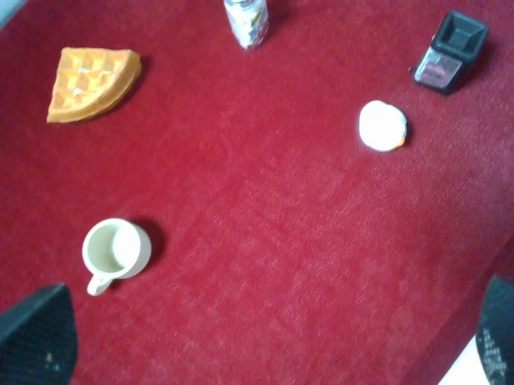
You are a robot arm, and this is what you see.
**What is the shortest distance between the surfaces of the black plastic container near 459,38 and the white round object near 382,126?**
~1.5 inches.

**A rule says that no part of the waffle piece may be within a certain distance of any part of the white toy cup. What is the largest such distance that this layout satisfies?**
~4.5 inches.

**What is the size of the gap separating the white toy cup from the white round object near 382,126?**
~9.0 inches.

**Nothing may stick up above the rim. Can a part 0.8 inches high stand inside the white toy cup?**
Yes.

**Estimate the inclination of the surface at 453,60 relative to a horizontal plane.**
~87°.

